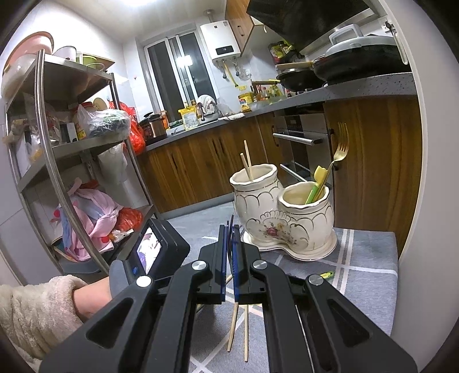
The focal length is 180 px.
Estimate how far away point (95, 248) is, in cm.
40.9
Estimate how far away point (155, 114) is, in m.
1.57
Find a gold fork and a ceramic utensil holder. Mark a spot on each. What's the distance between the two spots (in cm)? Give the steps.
Gold fork: at (341, 152), depth ≈ 22.5 cm
Ceramic utensil holder: at (255, 198), depth ≈ 27.3 cm
Offset across the image ≈ 14.9 cm
Depth offset = 27.3 − 22.5 = 4.8 cm
Total distance = √(offset across the image² + depth offset²) = √(14.9² + 4.8²) = 15.7 cm
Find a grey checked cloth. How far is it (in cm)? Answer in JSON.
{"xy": [362, 260], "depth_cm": 21.0}
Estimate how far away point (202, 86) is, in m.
1.98
